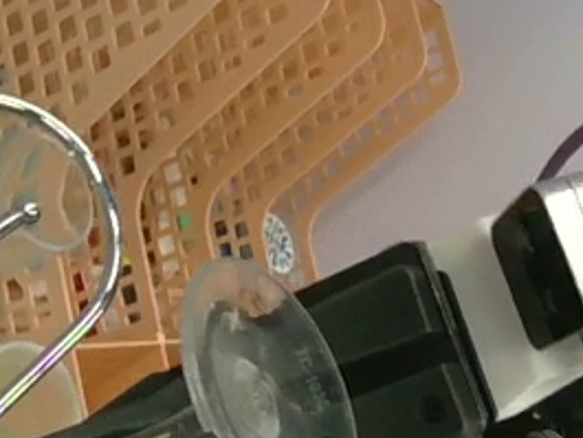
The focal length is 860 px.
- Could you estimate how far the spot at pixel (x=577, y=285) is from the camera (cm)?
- It's about 21.3 centimetres away.
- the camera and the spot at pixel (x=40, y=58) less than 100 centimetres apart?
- yes
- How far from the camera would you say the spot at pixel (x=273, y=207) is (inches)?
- Close to 32.8 inches.
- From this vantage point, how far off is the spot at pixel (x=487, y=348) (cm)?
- It's roughly 25.3 centimetres from the lens.
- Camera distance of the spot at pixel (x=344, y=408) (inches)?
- 9.0 inches or so.
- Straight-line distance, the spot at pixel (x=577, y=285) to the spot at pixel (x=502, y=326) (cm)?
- Estimated: 4.3 centimetres.
